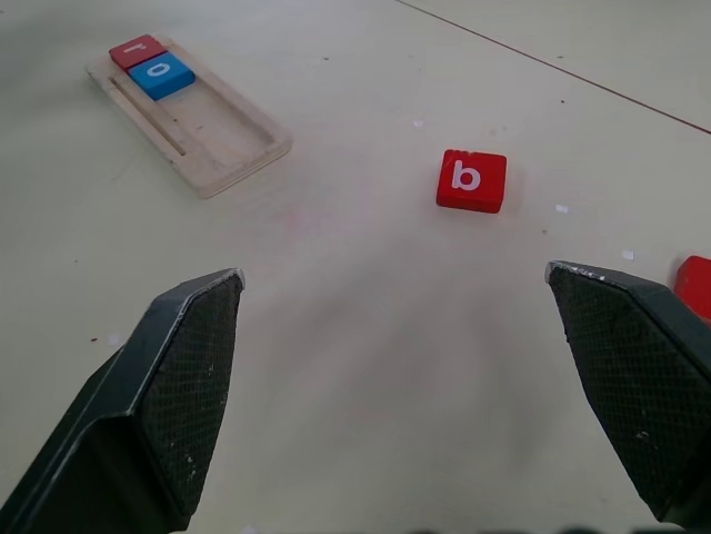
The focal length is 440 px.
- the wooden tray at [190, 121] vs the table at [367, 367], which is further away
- Farther: the wooden tray
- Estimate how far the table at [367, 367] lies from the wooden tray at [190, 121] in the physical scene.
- About 186 millimeters, straight-line.
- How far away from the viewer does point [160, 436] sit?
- Roughly 61 millimeters from the viewpoint.
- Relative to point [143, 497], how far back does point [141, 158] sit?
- Around 185 millimeters deeper.
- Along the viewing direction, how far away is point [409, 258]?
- 192 millimeters, roughly.
